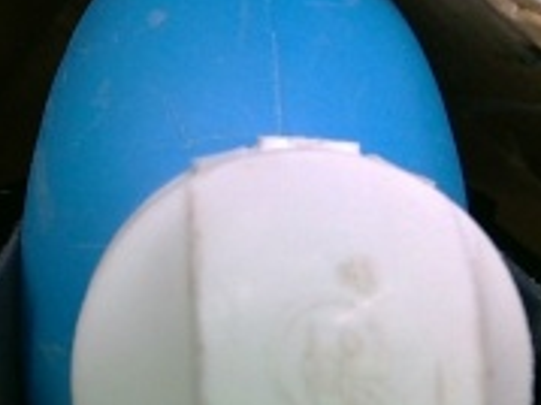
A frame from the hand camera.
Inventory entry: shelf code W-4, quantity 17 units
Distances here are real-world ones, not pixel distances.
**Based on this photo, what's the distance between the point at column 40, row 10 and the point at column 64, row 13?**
0.021 m

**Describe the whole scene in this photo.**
A close, slightly blurry view shows a smooth, rounded blue object with a round white cap-like part in front of it. The white part has faint raised or worn markings and vertical ridges. The background around them is dark and hard to make out.

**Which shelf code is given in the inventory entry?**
The shelf code given is W-4.

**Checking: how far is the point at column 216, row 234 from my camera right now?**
0.057 m

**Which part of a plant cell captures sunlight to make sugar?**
The chloroplast captures sunlight to make sugar.

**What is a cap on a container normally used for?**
Closing and sealing the container

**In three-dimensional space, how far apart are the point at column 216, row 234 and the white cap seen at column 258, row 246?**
0.004 m

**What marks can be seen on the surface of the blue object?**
The blue surface has a thin, pale vertical line and some light scuffs and scratches.

